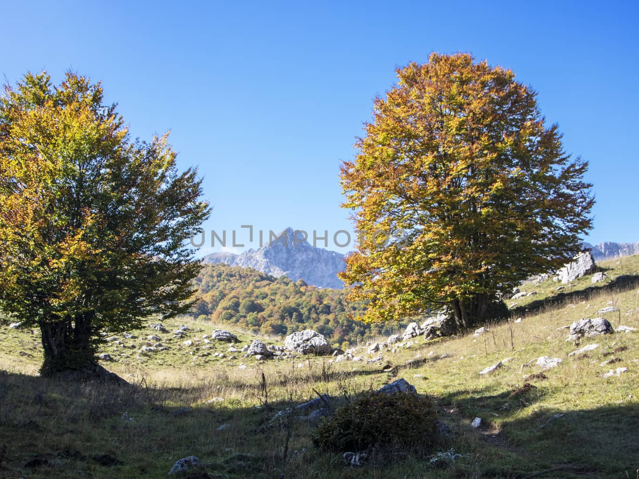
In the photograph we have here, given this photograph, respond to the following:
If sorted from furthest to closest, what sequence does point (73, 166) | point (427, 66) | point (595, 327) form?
point (427, 66), point (73, 166), point (595, 327)

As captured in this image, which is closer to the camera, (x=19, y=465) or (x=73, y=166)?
(x=19, y=465)

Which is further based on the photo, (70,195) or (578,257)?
(578,257)

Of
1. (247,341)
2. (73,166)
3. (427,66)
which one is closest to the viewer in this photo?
(73,166)

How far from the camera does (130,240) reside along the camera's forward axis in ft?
50.0

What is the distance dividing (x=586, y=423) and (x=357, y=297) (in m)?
12.1

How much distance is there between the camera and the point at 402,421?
6959 millimetres

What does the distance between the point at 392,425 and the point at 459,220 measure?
488 inches

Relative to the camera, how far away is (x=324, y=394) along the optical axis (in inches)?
394

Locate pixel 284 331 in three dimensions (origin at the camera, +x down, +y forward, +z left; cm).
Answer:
(1529, 6739, 585)

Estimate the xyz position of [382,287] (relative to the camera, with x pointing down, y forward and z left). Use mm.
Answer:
(2119, 18120, -2759)

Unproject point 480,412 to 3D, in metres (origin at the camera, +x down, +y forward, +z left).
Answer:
(3.80, 9.18, -3.53)

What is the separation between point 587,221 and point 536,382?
12.4m

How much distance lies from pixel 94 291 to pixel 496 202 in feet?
56.3

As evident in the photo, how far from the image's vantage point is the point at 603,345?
10.4m

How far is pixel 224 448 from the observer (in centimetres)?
752

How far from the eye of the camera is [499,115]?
1904 centimetres

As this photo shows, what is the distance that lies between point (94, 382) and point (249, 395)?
562cm

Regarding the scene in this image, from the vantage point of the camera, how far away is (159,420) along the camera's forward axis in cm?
938

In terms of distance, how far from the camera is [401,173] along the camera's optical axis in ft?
59.5

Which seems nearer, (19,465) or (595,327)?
(19,465)

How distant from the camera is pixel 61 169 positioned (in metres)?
14.3

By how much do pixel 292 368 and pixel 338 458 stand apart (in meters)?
10.3
